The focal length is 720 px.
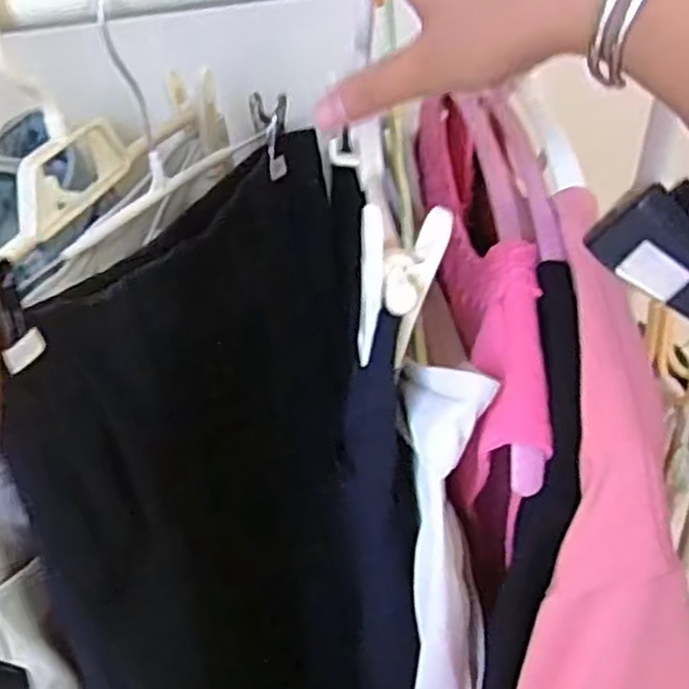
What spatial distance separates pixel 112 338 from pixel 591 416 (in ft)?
0.76

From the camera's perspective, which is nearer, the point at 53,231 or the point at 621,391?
the point at 621,391

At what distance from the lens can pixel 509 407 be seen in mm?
322

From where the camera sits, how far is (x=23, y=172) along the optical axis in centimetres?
35.7

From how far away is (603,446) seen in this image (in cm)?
30.9

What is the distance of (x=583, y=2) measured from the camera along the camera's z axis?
0.26 m

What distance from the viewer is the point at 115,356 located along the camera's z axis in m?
0.37

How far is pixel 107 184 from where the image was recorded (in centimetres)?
41.2

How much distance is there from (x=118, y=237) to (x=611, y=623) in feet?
1.12

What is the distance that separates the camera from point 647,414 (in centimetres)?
30.5

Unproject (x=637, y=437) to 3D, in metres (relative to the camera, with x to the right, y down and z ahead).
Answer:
(0.117, 0.041, 0.305)

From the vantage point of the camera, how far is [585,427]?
312 millimetres

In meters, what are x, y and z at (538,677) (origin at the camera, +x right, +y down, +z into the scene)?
(0.098, 0.169, 0.353)

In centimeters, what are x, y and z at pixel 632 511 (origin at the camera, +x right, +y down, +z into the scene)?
(11.8, 7.2, 30.9)

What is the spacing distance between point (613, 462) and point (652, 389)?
3.3 centimetres

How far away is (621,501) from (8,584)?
297mm

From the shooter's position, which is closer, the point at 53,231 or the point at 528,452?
the point at 528,452

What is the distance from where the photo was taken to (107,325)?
36.4cm

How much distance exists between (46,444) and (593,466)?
243 millimetres

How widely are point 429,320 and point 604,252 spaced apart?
178mm
